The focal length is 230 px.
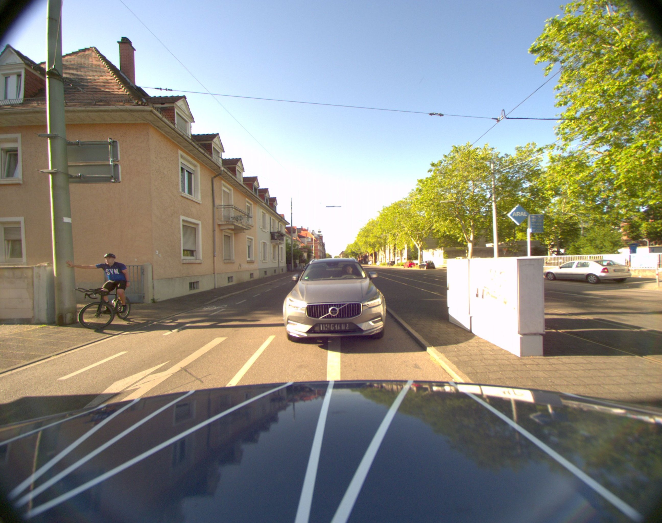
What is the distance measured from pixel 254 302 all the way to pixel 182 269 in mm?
4151

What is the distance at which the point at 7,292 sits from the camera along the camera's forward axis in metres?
5.81

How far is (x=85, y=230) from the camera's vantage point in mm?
9171

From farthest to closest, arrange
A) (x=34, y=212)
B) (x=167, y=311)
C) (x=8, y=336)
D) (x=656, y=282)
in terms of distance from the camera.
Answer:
(x=656, y=282), (x=34, y=212), (x=167, y=311), (x=8, y=336)

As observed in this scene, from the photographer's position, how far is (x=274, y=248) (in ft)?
94.7

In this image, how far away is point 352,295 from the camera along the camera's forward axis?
14.0ft

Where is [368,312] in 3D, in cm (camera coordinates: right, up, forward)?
(62, -83, 395)

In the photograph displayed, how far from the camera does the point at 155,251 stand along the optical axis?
9.44m

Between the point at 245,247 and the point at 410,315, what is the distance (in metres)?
15.7

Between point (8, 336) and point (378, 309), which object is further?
point (8, 336)

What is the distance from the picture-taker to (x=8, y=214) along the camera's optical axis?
30.2ft

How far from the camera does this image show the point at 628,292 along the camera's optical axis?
1073 cm

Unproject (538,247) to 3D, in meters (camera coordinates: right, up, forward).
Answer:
(36.46, 3.00, 41.04)

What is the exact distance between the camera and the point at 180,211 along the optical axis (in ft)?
36.4

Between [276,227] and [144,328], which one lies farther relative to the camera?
[276,227]

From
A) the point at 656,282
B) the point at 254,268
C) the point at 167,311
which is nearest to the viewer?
the point at 167,311

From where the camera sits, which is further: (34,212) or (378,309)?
(34,212)

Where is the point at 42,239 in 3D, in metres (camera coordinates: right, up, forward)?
(-11.53, 0.96, 9.23)

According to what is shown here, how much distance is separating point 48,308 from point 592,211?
6546cm

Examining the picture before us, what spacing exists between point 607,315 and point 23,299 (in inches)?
580

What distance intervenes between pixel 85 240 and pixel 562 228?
63.9 metres

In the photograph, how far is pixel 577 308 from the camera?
6741 millimetres

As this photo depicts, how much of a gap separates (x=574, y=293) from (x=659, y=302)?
2.19 meters
